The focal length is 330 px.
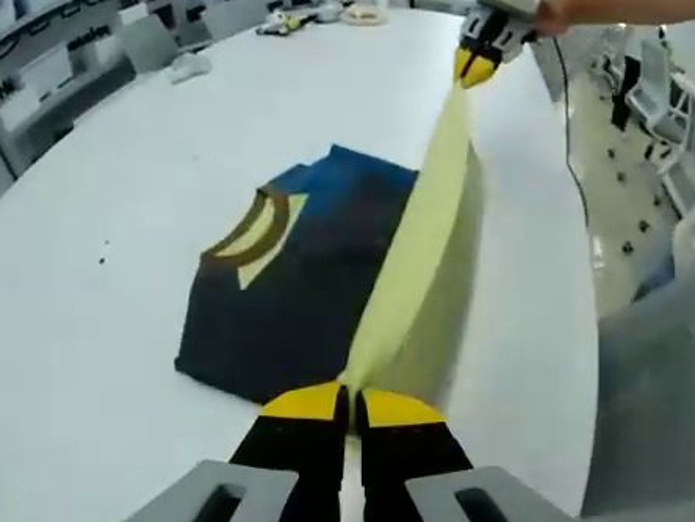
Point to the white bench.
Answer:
[68, 317]

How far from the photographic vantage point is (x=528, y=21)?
27.2 centimetres

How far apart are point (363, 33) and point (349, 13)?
323mm

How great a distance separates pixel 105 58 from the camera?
1390 millimetres

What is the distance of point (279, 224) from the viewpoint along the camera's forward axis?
1.235 feet

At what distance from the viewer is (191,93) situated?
2.238ft

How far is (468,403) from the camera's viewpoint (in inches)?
9.82

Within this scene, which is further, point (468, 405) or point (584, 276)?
point (584, 276)

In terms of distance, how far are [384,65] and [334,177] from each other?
508mm

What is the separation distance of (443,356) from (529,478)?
0.140m

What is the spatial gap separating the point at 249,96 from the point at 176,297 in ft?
1.644

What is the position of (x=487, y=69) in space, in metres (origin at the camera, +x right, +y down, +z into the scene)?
(0.155, -0.210, 0.300)

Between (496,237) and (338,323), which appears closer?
(338,323)

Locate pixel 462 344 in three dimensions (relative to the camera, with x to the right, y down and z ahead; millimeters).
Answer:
(104, 77, 284)

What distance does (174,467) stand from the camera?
21.2 centimetres

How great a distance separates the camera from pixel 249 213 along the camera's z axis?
1.287 feet

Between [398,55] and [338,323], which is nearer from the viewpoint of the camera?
[338,323]

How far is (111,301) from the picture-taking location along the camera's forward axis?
313 millimetres
